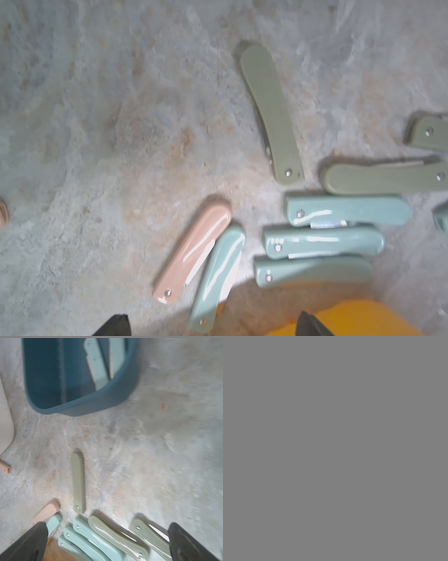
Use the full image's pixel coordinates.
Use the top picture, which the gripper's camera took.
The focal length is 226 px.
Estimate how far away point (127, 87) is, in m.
0.167
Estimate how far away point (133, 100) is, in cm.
16.9
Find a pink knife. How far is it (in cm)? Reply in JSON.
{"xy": [193, 251], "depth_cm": 18.0}
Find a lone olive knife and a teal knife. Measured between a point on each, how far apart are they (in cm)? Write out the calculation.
Lone olive knife: pixel (271, 112), depth ≈ 16.6 cm
Teal knife: pixel (216, 276), depth ≈ 18.6 cm
Offset in the image plane ≈ 12.6 cm
Depth offset = 18.6 - 16.6 = 2.0 cm
Total distance = √(offset in the image plane² + depth offset²) = √(12.6² + 2.0²) = 12.8 cm
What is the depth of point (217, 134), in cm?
17.2
